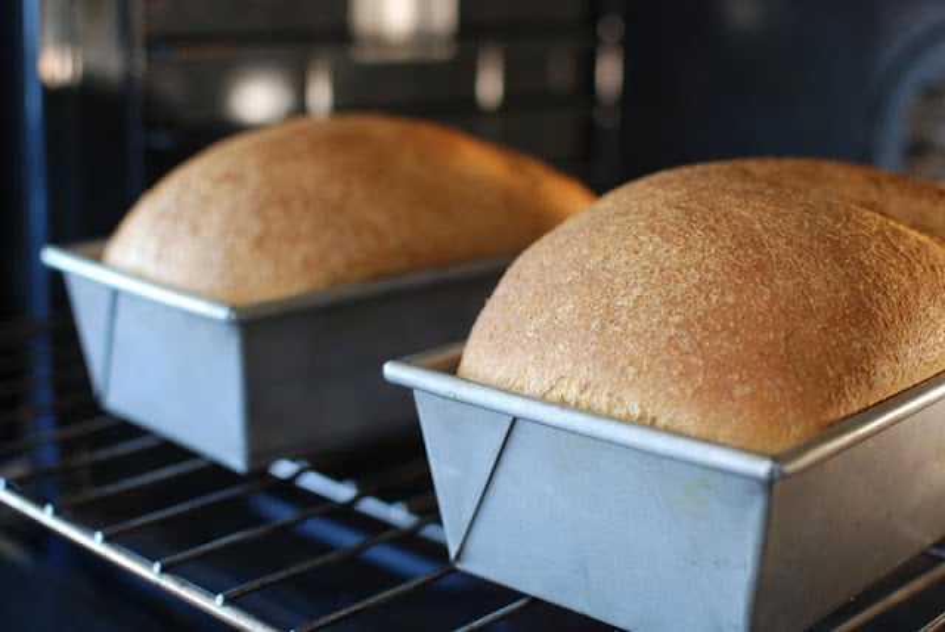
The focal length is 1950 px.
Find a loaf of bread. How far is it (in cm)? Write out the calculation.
Location: (337, 207)
Edges: (111, 238), (576, 180)
Apparent size = √((576 − 111)² + (238 − 180)²) = 469 px
Actual size ≈ 21.2 cm
Depth = focal length × actual size ÷ apparent size = 1950 × 21.2 ÷ 469 = 88.1 cm
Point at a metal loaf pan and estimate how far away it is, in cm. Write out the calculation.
Location: (263, 358)
Edges: (86, 358), (467, 331)
Apparent size = √((467 − 86)² + (358 − 331)²) = 382 px
Actual size ≈ 16.4 cm
Depth = focal length × actual size ÷ apparent size = 1950 × 16.4 ÷ 382 = 83.7 cm
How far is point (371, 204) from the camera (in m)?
0.879
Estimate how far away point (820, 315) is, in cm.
68.6
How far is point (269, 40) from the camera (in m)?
1.100
